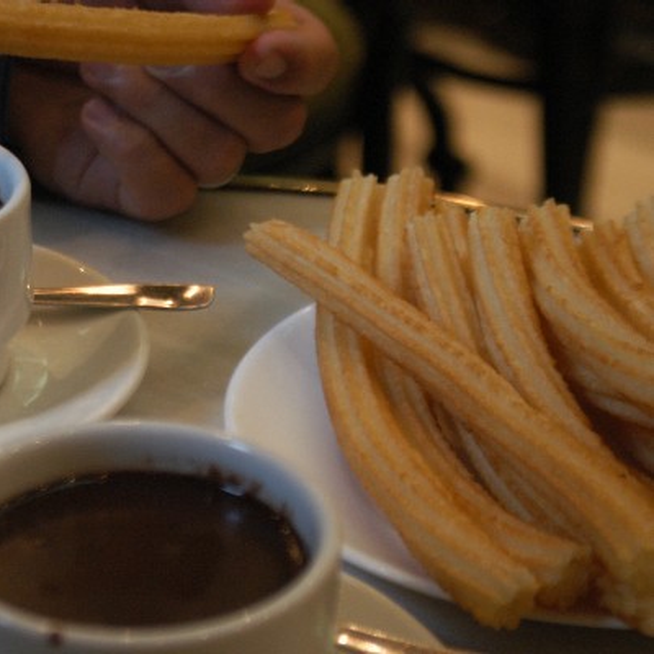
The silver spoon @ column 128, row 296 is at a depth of 0.51 m.
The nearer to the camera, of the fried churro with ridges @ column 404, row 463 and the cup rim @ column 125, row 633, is the cup rim.
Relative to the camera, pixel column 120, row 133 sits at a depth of 0.58 m.
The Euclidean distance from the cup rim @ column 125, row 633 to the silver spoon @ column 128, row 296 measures 0.22 m.
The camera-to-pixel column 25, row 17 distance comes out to 0.49 m.
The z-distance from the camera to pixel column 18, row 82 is 0.64 m.
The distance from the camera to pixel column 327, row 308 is 0.46 m.
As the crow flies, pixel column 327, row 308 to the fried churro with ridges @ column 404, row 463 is 0.06 m.
